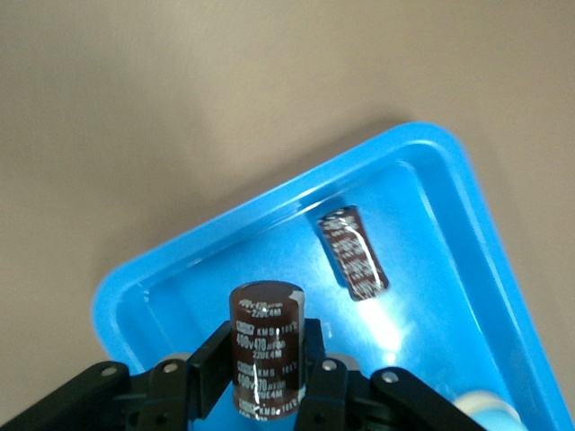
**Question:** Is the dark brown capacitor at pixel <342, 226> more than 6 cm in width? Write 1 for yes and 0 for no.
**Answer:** 0

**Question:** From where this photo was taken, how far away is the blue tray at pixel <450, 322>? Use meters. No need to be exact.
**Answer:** 0.27 m

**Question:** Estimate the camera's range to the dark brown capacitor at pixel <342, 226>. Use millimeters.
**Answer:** 224 mm

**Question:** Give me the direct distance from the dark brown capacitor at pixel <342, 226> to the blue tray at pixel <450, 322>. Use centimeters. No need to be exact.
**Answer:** 13 cm

